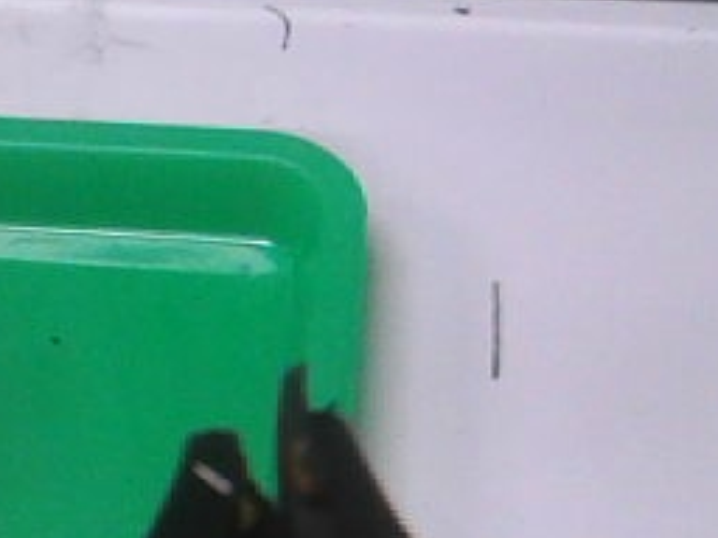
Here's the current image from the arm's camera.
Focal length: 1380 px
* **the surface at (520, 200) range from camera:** 471mm.
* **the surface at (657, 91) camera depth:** 509mm.
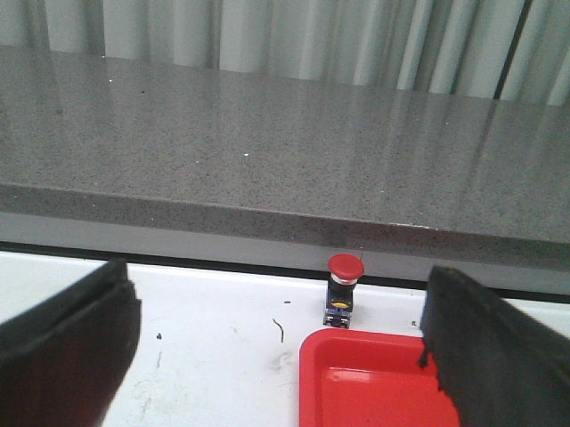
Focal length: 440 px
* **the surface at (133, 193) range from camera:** 518mm.
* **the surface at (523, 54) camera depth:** 1071mm.
